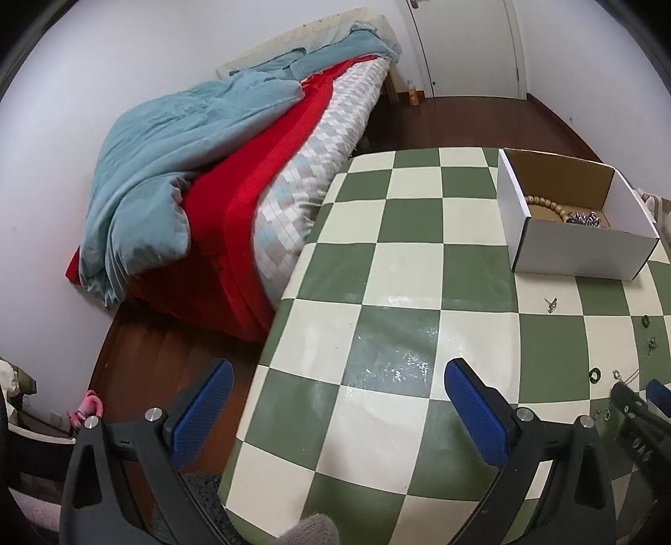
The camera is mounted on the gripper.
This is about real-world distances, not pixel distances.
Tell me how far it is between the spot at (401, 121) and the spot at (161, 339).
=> I'd say 1.944 meters.
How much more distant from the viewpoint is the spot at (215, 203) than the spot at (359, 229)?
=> I'd say 0.071 meters.
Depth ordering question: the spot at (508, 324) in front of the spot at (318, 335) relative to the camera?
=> yes
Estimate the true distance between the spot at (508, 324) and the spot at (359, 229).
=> Roughly 0.202 meters in a straight line.
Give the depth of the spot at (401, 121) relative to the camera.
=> I'd estimate 1.478 meters.
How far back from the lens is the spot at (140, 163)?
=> Approximately 0.404 meters.
